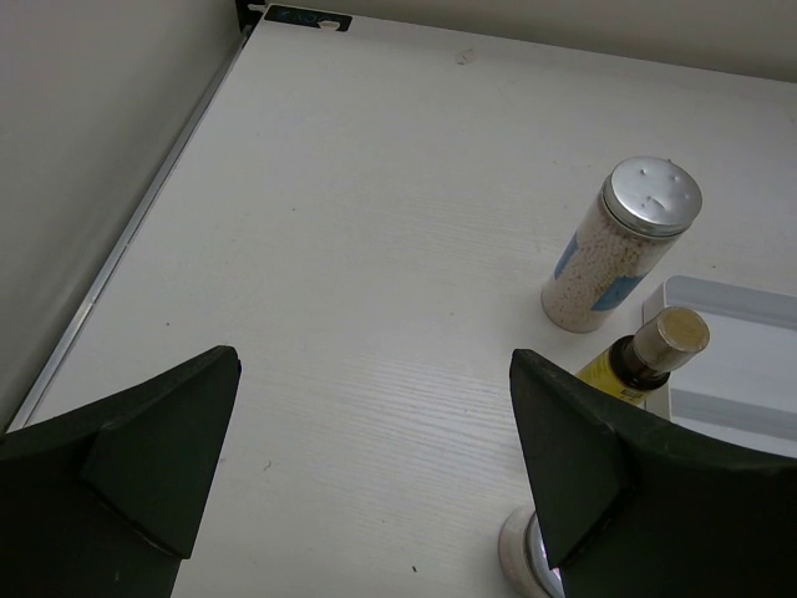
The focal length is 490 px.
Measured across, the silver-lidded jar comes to 5.6 cm.
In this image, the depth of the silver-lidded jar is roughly 30.0 cm.
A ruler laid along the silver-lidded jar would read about 15.3 cm.
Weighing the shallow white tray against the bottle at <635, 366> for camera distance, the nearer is the bottle.
